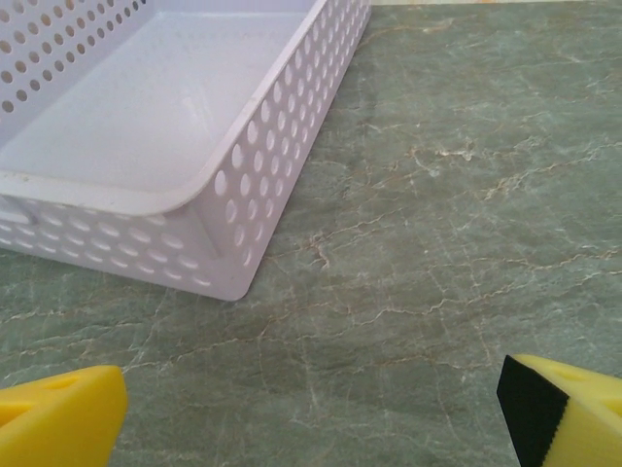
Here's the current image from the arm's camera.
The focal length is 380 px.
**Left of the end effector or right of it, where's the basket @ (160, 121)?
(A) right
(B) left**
B

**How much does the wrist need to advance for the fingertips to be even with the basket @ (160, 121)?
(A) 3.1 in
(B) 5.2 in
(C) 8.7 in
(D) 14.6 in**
C

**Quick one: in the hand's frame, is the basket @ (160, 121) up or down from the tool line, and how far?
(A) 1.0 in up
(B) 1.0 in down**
A

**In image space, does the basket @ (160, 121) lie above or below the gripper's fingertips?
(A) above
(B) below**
A

